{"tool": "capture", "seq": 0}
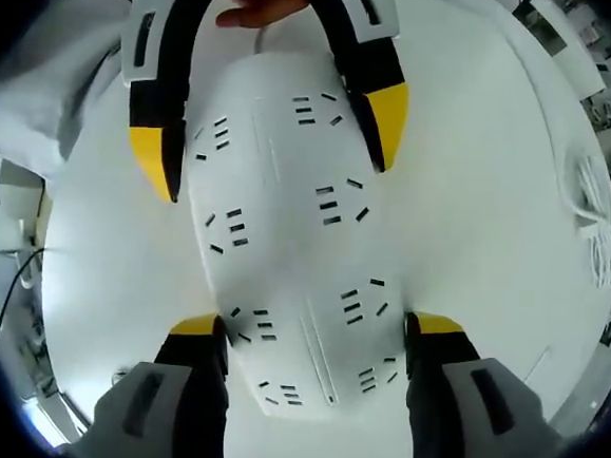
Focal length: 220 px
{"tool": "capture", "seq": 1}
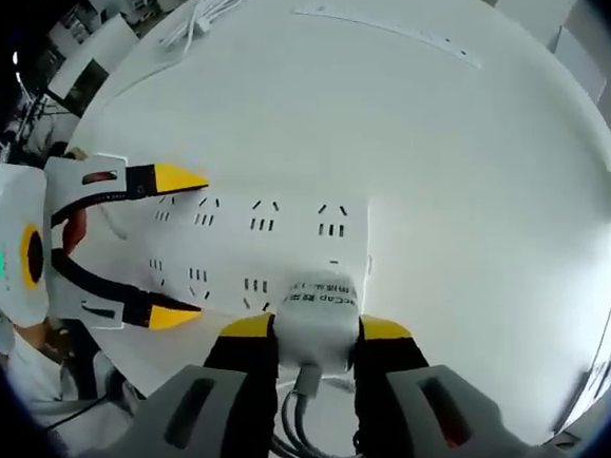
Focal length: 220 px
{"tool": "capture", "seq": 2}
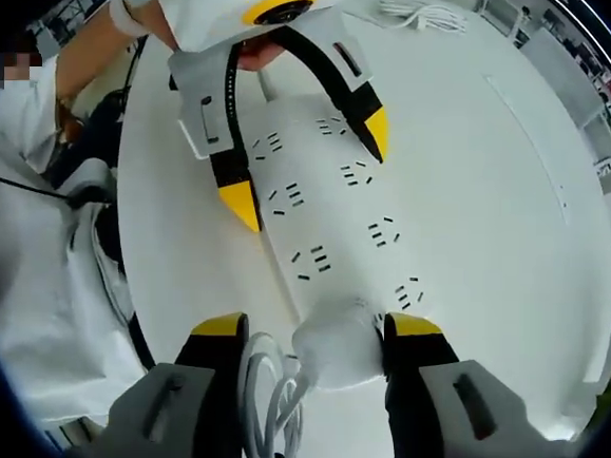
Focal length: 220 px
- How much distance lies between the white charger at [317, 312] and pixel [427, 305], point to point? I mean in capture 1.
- 11.1 cm
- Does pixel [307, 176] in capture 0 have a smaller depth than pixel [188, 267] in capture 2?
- yes
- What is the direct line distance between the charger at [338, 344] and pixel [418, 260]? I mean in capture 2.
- 11.1 cm
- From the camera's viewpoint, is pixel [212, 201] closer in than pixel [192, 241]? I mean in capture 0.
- yes
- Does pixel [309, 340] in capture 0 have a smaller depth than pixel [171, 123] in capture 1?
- yes
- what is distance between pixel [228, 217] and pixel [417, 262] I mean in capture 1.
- 14.7 cm
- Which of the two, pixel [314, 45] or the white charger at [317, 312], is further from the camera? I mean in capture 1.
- pixel [314, 45]
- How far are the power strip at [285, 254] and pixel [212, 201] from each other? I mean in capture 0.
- 4.2 cm
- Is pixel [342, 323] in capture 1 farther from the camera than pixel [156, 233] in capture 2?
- no
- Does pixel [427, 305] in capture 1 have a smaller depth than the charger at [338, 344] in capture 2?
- no
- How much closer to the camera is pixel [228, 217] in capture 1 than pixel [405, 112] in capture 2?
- 4.1 cm
